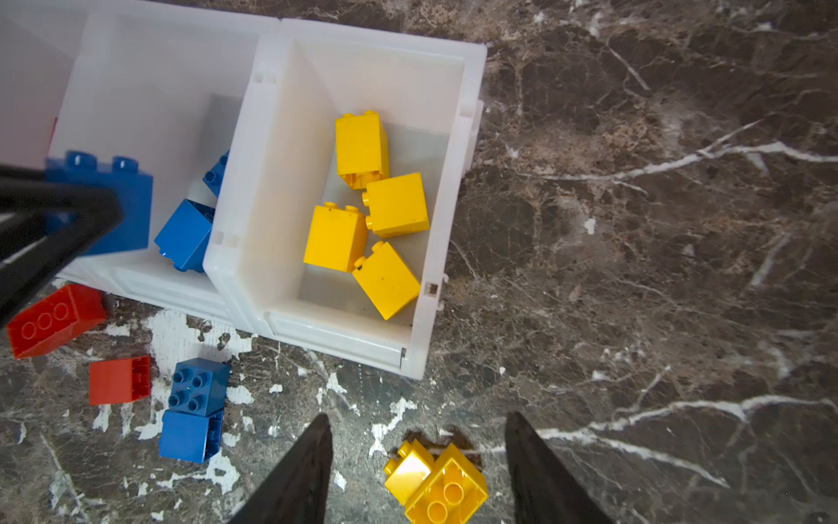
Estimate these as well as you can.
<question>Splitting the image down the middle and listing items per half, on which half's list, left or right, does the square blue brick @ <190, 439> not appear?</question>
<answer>right</answer>
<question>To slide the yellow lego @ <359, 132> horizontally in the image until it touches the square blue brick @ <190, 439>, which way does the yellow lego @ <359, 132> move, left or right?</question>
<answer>left</answer>
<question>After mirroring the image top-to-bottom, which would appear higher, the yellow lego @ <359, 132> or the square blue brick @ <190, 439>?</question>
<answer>the square blue brick</answer>
